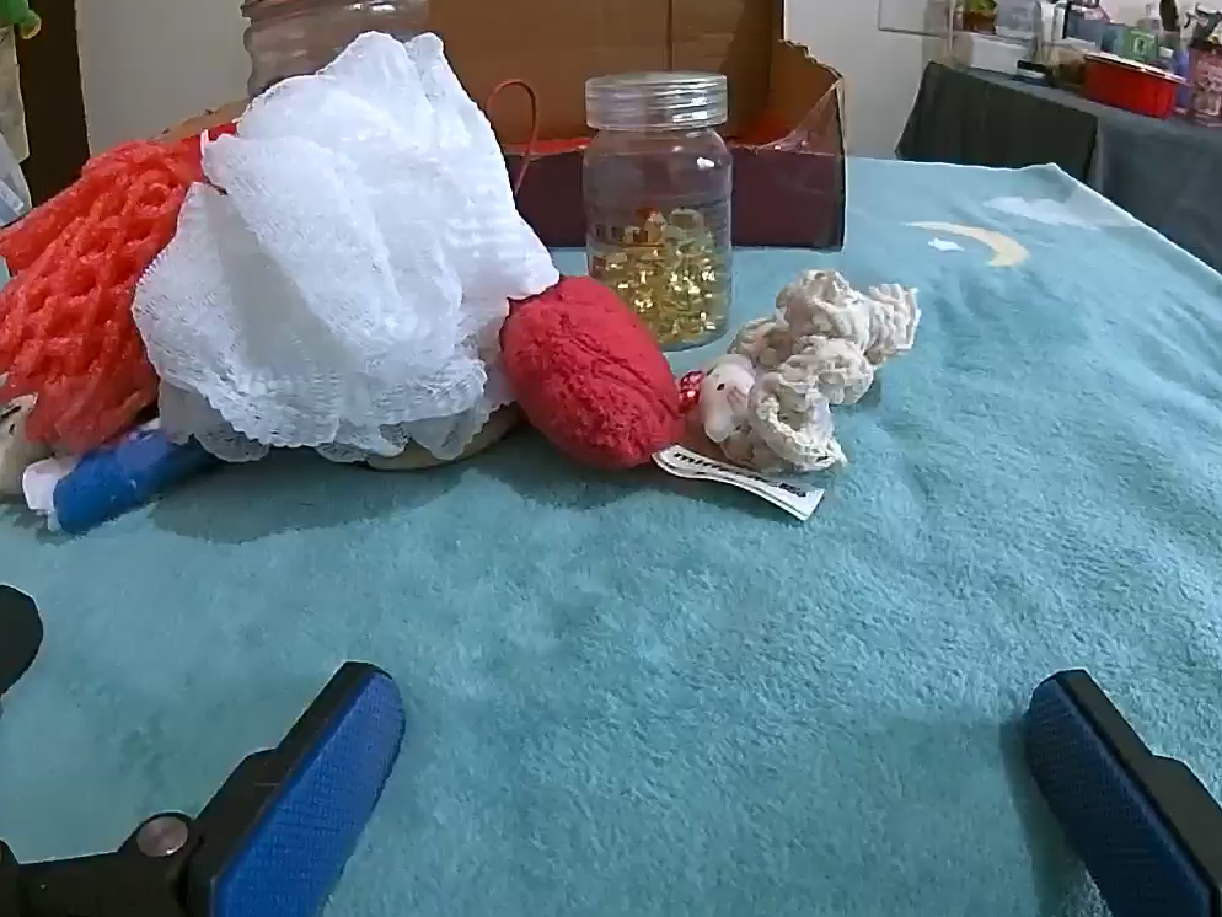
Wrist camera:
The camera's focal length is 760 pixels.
1. If the robot grabbed the cream crochet scrunchie located at (816, 369) when it meant to grab the red knitted ball located at (588, 369), did it err to the right or left?
right
2. Using column numbers that increase to the right, is the column of the cream crochet scrunchie located at (816, 369) the bigger number compared with the red knitted ball located at (588, 369)?
yes
